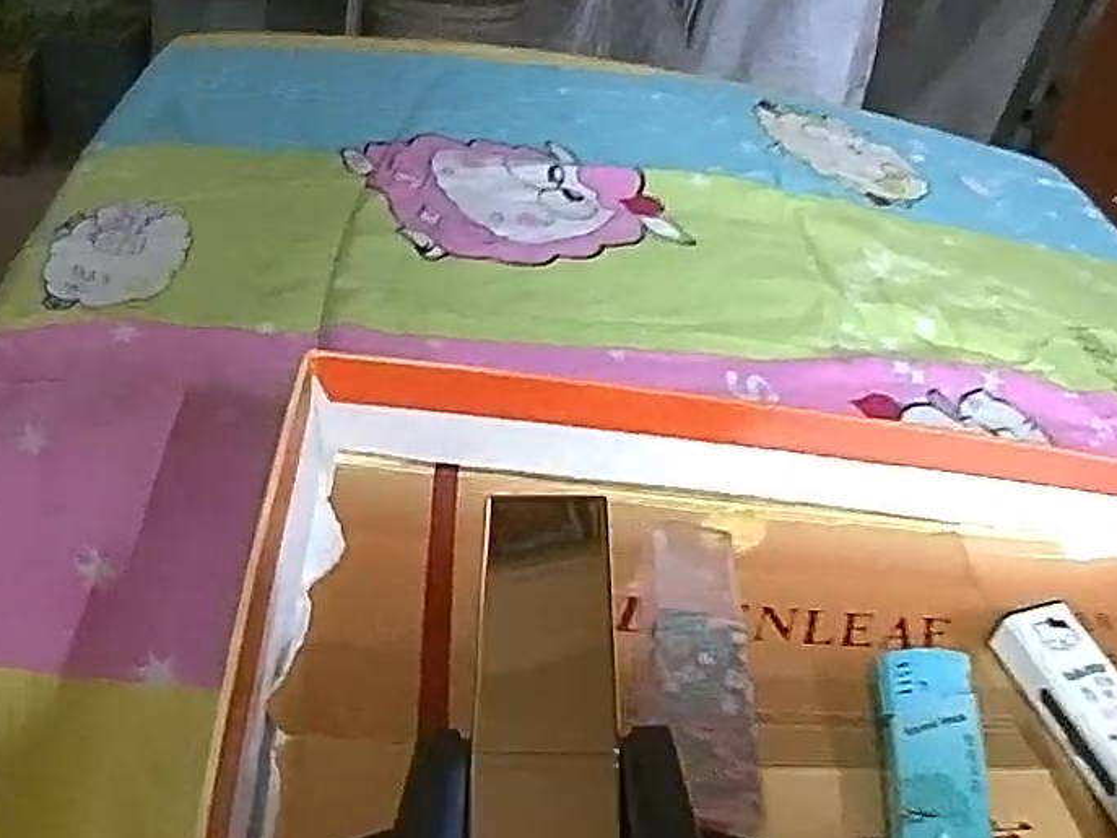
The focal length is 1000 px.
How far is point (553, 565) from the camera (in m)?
0.14
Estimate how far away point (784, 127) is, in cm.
48.1
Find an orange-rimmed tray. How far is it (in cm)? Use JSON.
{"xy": [787, 430], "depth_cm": 25.3}
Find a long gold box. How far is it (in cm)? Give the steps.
Pixel: (547, 664)
Opposite edges: (472, 712), (618, 712)
Span in the image = 618 − 472 = 146 px
True span ≈ 1.8 cm
Distance = focal length × true span / span in the image = 1000 × 1.8 / 146 = 12.3 cm
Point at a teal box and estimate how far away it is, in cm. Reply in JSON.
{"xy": [935, 812], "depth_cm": 18.8}
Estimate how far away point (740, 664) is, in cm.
19.9
